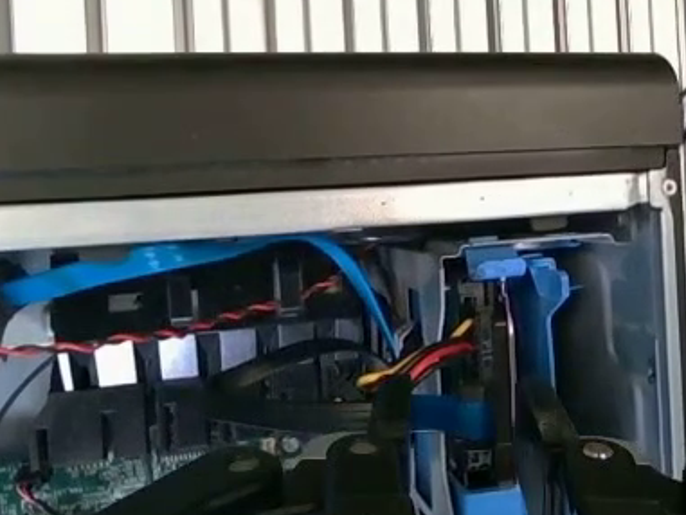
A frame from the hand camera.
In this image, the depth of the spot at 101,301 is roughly 25 centimeters.
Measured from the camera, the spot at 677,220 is 21 centimeters away.
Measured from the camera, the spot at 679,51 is 40 centimeters away.
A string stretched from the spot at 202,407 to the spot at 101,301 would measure 5 centimeters.
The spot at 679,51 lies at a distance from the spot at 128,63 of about 34 centimeters.
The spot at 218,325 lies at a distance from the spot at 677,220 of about 15 centimeters.
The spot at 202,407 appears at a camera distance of 26 centimeters.
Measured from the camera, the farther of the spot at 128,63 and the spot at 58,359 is the spot at 58,359.
